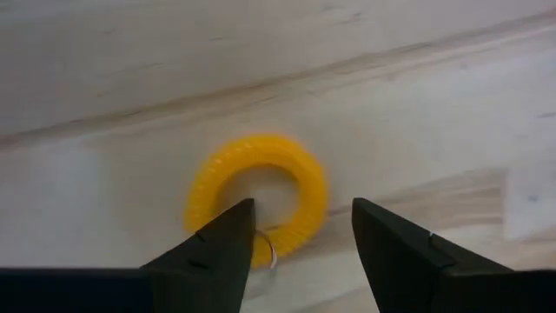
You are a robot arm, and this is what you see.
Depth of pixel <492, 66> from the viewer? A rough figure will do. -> Somewhere near 11 cm.
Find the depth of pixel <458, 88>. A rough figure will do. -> Depth: 11 cm.
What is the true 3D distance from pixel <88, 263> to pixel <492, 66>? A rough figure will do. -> Close to 18 cm.
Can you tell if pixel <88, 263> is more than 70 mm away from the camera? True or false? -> True.
